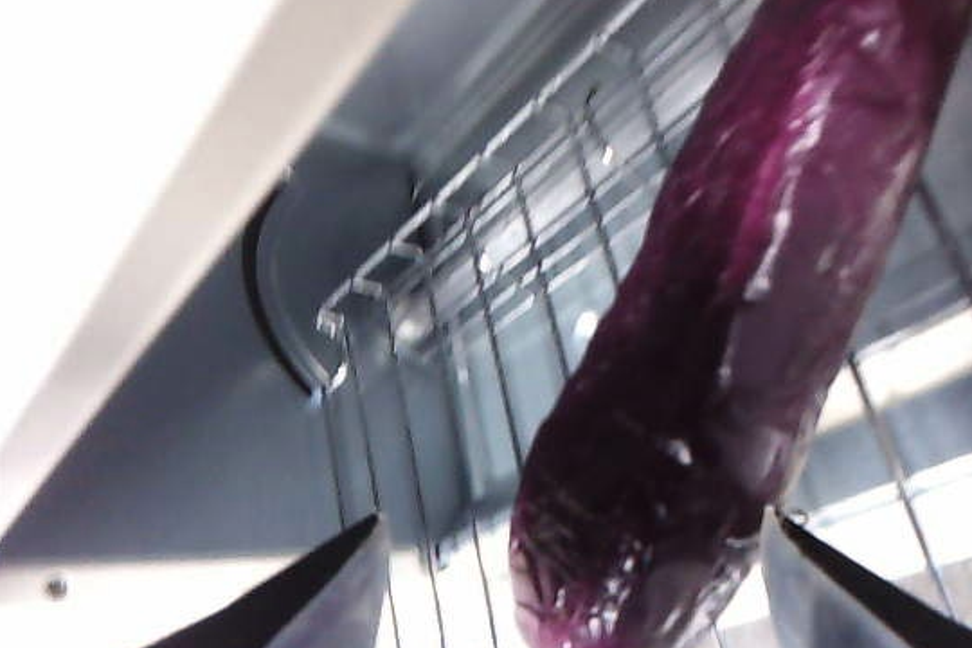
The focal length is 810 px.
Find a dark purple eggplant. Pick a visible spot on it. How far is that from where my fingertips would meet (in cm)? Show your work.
Where the fingertips would meet: at (582, 533), depth ≈ 13.4 cm
Dark purple eggplant: at (747, 308), depth ≈ 13.1 cm
Ahead = object depth - fingertip depth = 13.1 - 13.4 = -0.3 cm
Right of the fingertips ≈ 2.7 cm
Down from the fingertips ≈ -3.7 cm
Total distance = √(ahead² + right² + down²) = √((-0.3)² + 2.7² + (-3.7)²) = 4.6 cm
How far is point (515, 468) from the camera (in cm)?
29.0
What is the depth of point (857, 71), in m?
0.131
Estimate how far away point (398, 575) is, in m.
0.281
